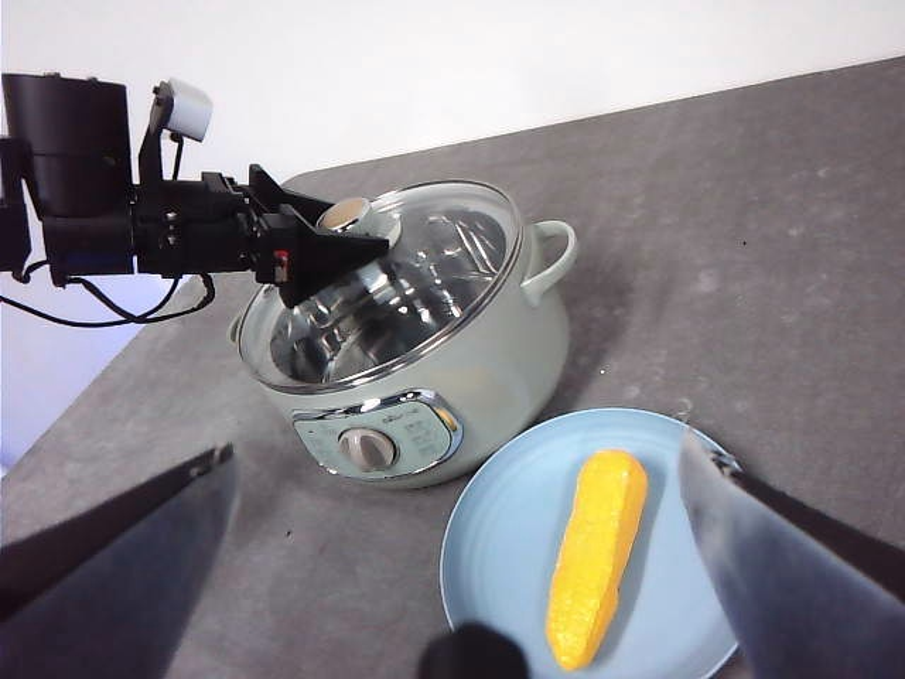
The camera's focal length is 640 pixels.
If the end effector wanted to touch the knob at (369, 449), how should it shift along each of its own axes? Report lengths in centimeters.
In the gripper's frame, the offset from the fingertips to the knob at (369, 449) is 6.4 cm left, 15.6 cm down and 26.3 cm forward.
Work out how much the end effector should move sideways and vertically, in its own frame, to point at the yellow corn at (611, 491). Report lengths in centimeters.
The alignment correction needed for the yellow corn at (611, 491) in gripper coordinates is 9.1 cm right and 15.7 cm down.
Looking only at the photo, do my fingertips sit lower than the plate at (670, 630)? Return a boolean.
False.
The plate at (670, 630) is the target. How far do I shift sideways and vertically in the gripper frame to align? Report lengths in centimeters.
The in-plane displacement from the gripper axis to the plate at (670, 630) amounts to 11.5 cm right and 20.8 cm down.
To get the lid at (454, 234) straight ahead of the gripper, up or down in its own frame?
In the gripper's own frame, pointing straight at the lid at (454, 234) requires the gripper to move down.
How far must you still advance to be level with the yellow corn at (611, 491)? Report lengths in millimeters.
The gripper's remaining advance to be level with the yellow corn at (611, 491) is 214 mm.
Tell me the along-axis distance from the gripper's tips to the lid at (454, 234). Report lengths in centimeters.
The approach depth from the fingertips to the lid at (454, 234) is about 43.9 cm.
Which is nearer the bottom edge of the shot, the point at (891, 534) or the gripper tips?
The point at (891, 534) is nearer the bottom of the shot than the gripper tips.
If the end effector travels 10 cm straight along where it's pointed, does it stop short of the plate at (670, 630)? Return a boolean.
true
